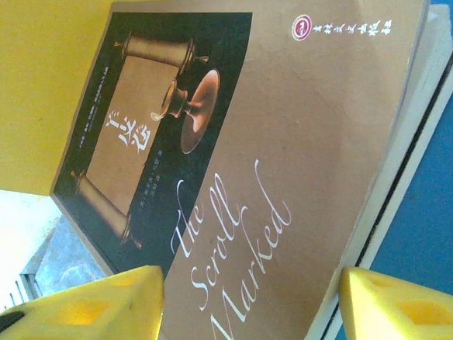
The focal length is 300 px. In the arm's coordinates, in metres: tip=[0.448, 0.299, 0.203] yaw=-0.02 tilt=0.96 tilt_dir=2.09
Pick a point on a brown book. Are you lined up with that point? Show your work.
Brown book: pixel (256, 161)
Where the gripper would land if lowered straight down: (265, 280)
Offset right in the picture ≈ 0.000 m
Offset up in the picture ≈ 0.039 m
Picture right, in the arm's axes = (cos(yaw), sin(yaw)) = (cos(-0.02), sin(-0.02)) = (1.000, -0.020)
Picture up, in the arm's axes = (-sin(yaw), cos(yaw)) = (0.020, 1.000)
Move = offset right * picture right + offset up * picture up = 0.000 * (1.000, -0.020) + 0.039 * (0.020, 1.000) = (0.001, 0.039) m
New position = tip + move = (0.448, 0.299) + (0.001, 0.039) = (0.449, 0.338) m
Distance to move = sqrt(0.001^2 + 0.039^2) = 0.039 m
Lined up (within 0.02 m)? 0.039 >= 0.02, so no
